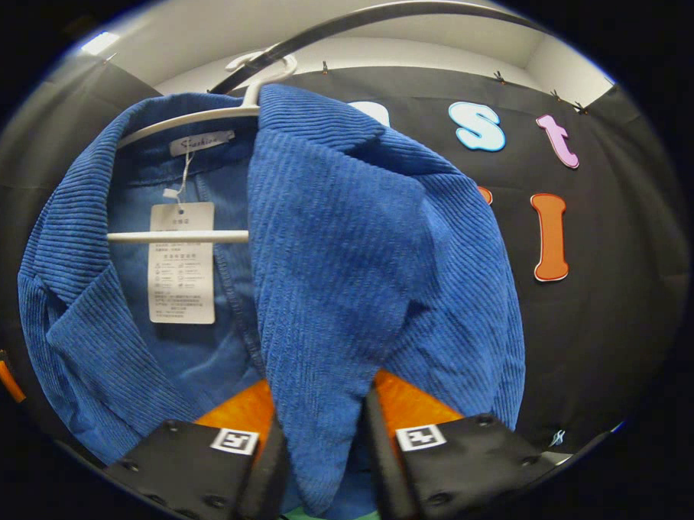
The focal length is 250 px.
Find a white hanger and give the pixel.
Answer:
[192, 120]

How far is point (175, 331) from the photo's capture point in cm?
13.7

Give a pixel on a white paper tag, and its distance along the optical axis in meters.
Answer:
(181, 263), 0.138 meters

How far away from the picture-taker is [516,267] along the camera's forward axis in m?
0.591

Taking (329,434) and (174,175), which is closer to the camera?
(329,434)

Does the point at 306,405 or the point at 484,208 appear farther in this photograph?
the point at 484,208

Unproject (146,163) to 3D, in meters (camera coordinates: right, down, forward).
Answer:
(-0.153, -0.087, 0.127)

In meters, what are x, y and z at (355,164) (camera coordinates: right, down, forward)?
(0.005, -0.048, 0.101)

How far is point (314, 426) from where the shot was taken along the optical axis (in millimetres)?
73

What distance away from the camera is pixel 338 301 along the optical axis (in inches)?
3.51

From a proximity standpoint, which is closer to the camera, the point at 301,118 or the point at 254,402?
the point at 254,402

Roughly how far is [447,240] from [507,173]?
2.315 feet

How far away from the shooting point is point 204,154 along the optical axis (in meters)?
0.150

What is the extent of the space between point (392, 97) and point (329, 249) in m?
0.902

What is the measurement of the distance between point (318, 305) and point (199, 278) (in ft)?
0.348

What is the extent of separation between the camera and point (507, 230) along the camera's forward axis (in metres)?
0.600

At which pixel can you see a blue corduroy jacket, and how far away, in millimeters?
(351,256), 93 millimeters

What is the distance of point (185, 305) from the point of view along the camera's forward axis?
0.138 meters

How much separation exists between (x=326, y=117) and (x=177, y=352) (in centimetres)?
20.2

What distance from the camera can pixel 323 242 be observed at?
0.089 meters
